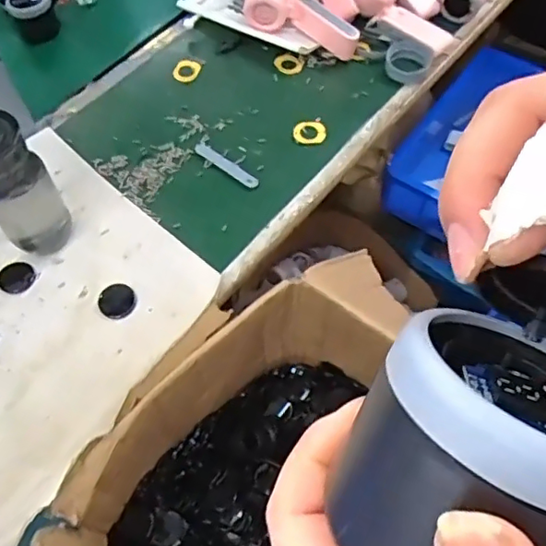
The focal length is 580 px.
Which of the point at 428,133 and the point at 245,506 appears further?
the point at 428,133

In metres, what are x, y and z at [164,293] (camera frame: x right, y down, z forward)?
(-0.113, 0.022, 0.607)

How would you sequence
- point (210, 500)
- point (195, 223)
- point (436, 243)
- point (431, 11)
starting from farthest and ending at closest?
1. point (436, 243)
2. point (431, 11)
3. point (210, 500)
4. point (195, 223)

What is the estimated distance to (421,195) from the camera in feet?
3.52

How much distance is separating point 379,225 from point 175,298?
2.183 feet

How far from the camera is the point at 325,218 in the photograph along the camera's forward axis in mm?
1205

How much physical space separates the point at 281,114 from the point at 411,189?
0.41 m

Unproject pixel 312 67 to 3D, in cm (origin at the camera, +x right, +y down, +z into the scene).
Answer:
(5.4, -28.0, 79.6)

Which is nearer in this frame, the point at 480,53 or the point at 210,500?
the point at 210,500

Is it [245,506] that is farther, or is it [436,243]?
[436,243]

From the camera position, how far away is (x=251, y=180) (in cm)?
68.5

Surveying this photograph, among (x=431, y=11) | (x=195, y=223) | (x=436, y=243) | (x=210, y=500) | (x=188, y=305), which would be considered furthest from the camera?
(x=436, y=243)

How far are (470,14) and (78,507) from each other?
2.604 ft

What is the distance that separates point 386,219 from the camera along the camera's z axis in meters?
1.16

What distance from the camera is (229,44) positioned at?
2.632ft

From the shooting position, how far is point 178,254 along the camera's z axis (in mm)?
635

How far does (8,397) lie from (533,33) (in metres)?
1.26

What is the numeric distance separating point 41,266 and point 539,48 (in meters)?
1.18

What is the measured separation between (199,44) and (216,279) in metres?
0.38

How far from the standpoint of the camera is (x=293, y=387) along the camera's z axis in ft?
2.66

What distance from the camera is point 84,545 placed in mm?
575

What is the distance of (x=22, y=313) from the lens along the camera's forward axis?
598 millimetres

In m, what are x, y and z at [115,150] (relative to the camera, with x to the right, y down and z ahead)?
(-0.192, -0.149, 0.712)
